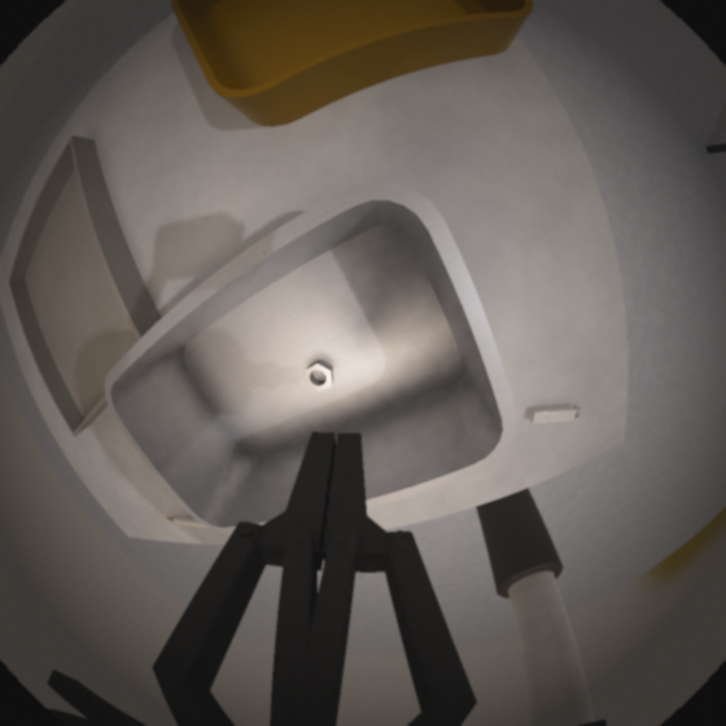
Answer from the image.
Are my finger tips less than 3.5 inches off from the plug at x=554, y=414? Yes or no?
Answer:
no
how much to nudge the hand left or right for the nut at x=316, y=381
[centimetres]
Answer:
left by 1.8 centimetres
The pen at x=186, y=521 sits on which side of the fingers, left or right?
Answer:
left
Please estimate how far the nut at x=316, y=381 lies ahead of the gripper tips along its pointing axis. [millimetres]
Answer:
68 millimetres
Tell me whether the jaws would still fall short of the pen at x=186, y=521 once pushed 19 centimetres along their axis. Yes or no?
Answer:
no
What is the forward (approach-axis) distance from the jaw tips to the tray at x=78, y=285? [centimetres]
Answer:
9.4 centimetres
